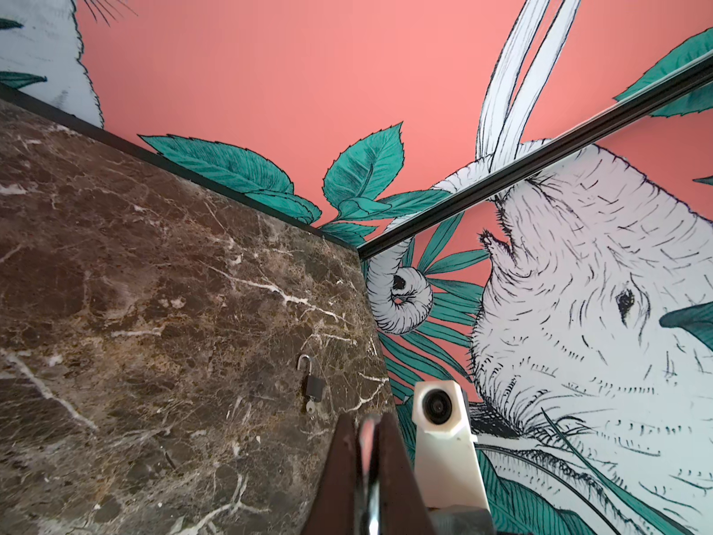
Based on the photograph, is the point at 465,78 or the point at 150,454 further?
the point at 465,78

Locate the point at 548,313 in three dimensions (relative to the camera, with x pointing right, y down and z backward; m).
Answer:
(0.390, 0.086, -0.590)

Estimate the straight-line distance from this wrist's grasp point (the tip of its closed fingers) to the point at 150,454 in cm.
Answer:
28.7

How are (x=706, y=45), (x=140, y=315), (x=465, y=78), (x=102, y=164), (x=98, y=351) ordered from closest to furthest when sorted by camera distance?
1. (x=98, y=351)
2. (x=140, y=315)
3. (x=102, y=164)
4. (x=465, y=78)
5. (x=706, y=45)

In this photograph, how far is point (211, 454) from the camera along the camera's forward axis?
12.78 inches

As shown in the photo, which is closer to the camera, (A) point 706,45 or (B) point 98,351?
(B) point 98,351

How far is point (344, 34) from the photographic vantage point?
349 millimetres

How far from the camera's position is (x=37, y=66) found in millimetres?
309

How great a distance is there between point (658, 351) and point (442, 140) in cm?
50.8

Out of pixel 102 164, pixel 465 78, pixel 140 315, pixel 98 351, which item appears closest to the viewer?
pixel 98 351

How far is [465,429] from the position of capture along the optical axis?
210mm

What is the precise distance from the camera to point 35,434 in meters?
0.234

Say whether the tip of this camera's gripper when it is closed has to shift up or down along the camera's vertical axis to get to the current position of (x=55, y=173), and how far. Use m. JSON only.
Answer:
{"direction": "up", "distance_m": 0.132}

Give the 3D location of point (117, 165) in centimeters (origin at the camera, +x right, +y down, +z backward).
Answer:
(-27.0, -10.9, -35.3)

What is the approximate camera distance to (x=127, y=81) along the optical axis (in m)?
0.340

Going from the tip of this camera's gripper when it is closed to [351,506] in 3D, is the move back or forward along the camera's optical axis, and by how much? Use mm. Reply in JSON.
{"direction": "back", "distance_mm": 33}

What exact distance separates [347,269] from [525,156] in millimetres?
466

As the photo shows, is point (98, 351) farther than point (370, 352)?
No

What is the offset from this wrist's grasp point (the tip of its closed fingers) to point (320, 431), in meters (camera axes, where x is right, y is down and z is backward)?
(-0.056, 0.179, -0.363)

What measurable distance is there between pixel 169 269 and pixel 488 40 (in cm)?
49.7

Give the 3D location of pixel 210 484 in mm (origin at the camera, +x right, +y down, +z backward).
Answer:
(-144, 201, -314)

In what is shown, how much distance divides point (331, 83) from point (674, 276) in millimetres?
643

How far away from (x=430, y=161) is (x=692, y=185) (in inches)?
18.29

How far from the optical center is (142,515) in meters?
0.265

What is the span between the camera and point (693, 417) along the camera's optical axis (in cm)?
45.4

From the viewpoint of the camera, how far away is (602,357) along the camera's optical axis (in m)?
0.531

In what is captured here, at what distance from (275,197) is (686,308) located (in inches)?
29.03
